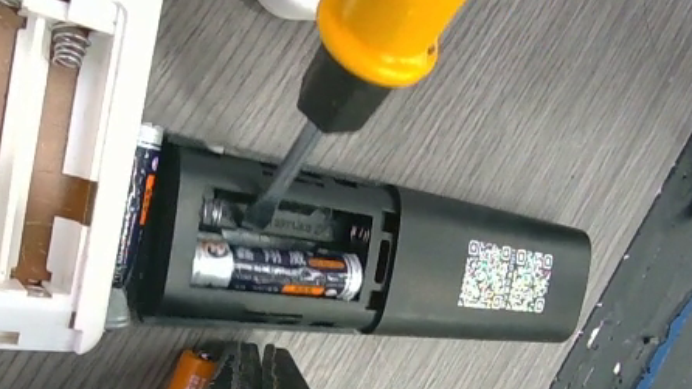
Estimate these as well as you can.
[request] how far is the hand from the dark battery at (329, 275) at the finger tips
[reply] 1.1 inches, roughly.
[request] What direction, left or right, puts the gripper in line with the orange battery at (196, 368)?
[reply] Easy: left.
